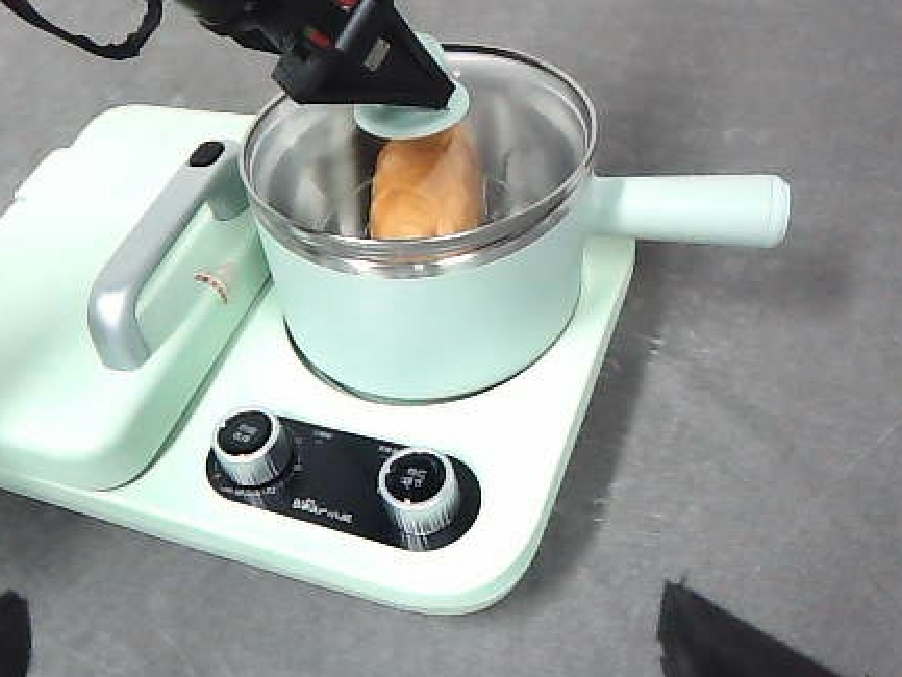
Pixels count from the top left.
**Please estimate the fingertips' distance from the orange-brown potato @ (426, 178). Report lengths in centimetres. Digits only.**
31.8

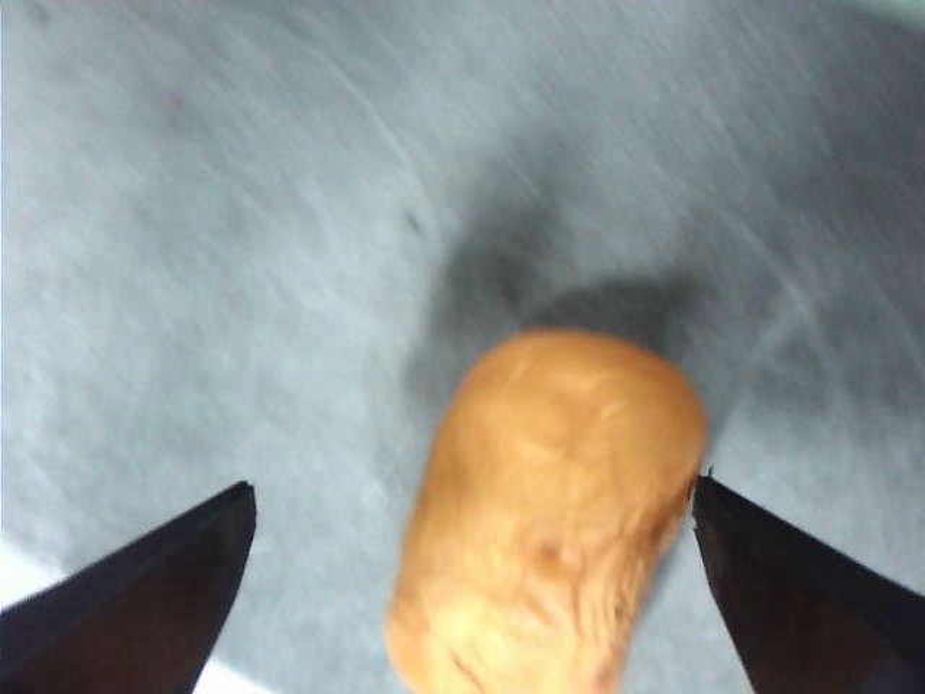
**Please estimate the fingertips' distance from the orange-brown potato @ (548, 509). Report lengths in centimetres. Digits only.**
1.8

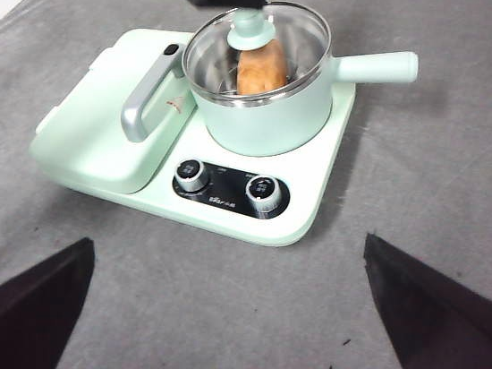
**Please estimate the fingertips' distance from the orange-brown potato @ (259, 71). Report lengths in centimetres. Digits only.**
30.8

